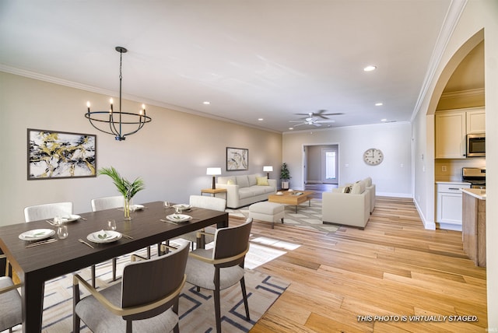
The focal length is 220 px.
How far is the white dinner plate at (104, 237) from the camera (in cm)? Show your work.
Endpoints: (86, 236), (122, 237)
True size ≈ 25.0 cm
Size in the image = √((122 − 86)² + (237 − 236)²) = 36 px
Distance from the camera = focal length × true size ÷ size in the image = 220 × 25.0 ÷ 36 = 152.8 cm
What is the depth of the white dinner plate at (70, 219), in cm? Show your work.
Endpoints: (61, 219), (81, 217)
True size ≈ 18.2 cm
Size in the image = √((81 − 61)² + (219 − 217)²) = 20 px
Distance from the camera = focal length × true size ÷ size in the image = 220 × 18.2 ÷ 20 = 200.2 cm
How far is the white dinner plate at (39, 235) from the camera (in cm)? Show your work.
Endpoints: (18, 237), (55, 232)
True size ≈ 27.0 cm
Size in the image = √((55 − 18)² + (237 − 232)²) = 37 px
Distance from the camera = focal length × true size ÷ size in the image = 220 × 27.0 ÷ 37 = 160.5 cm
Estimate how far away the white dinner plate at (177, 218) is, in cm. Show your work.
Endpoints: (165, 217), (192, 218)
True size ≈ 24.7 cm
Size in the image = √((192 − 165)² + (218 − 217)²) = 27 px
Distance from the camera = focal length × true size ÷ size in the image = 220 × 24.7 ÷ 27 = 201.3 cm
